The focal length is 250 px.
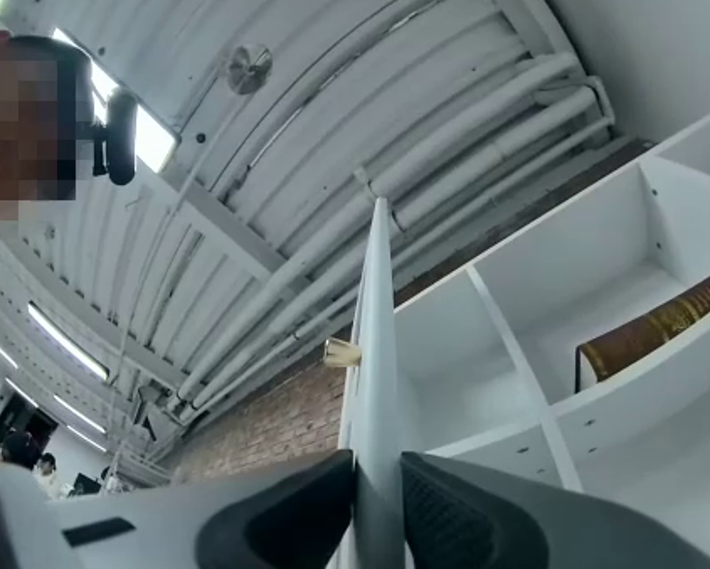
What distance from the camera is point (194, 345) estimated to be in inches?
86.13

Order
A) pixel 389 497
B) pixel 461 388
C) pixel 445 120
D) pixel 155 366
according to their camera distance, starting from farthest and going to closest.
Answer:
pixel 155 366, pixel 445 120, pixel 461 388, pixel 389 497

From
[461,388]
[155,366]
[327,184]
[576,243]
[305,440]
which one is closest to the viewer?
[576,243]

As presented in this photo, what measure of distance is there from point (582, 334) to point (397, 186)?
812 millimetres

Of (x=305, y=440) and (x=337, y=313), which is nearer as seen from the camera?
(x=305, y=440)

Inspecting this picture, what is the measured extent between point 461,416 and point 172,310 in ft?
7.79

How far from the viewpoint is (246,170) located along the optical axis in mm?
1401

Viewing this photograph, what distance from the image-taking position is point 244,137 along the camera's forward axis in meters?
1.29

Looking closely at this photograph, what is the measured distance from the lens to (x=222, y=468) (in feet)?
4.25

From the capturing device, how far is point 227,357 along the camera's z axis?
5.748 feet

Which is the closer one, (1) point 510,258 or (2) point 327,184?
(1) point 510,258

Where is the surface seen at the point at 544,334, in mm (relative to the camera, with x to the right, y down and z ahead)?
(412, 95, 461)

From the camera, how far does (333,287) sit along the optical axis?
4.092 ft

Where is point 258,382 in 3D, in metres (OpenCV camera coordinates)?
(-0.758, 0.732, 1.808)

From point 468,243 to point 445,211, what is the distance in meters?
0.19

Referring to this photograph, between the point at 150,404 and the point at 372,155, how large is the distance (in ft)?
11.06

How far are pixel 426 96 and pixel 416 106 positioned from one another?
71mm

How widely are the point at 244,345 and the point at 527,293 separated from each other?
1.72 meters

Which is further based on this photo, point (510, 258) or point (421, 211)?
point (421, 211)

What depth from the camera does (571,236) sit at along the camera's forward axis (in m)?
0.39

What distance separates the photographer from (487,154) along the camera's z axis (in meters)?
0.87

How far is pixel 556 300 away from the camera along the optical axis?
45.2 centimetres

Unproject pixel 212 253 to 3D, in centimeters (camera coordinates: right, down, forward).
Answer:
(-97.3, -23.6, 167.4)
